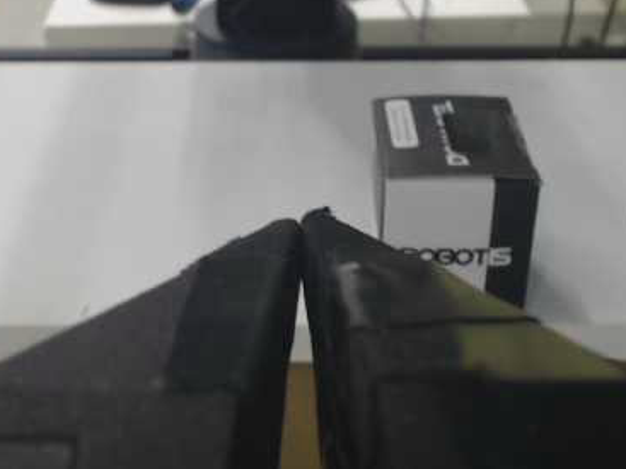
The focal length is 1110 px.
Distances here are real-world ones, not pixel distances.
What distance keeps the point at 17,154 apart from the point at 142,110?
0.065m

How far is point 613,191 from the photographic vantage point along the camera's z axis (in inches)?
17.02

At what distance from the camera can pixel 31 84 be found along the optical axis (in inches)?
20.64

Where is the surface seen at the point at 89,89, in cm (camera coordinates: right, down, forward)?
(-10.5, -6.8, 51.9)

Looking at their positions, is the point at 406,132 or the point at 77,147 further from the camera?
the point at 77,147

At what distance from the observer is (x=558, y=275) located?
0.382 meters

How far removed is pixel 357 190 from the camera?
0.436 m

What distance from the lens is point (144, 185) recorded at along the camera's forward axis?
440 mm

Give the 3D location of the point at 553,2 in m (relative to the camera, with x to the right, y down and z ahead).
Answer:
(0.253, -0.244, 1.173)

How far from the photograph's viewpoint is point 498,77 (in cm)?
52.7

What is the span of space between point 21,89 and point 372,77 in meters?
0.167

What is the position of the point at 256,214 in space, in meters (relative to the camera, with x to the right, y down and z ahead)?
(-0.021, -0.008, 0.421)

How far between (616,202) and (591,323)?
82 millimetres

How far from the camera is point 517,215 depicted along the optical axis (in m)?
0.344

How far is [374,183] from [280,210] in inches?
1.64

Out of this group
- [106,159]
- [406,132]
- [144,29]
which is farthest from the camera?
[144,29]

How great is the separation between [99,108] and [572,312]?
9.48 inches

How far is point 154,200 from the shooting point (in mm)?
429

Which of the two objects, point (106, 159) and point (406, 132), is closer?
point (406, 132)

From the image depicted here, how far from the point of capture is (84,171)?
0.448m

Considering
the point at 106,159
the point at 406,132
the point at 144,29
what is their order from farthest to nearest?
the point at 144,29 > the point at 106,159 > the point at 406,132

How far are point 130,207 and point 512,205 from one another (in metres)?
0.155
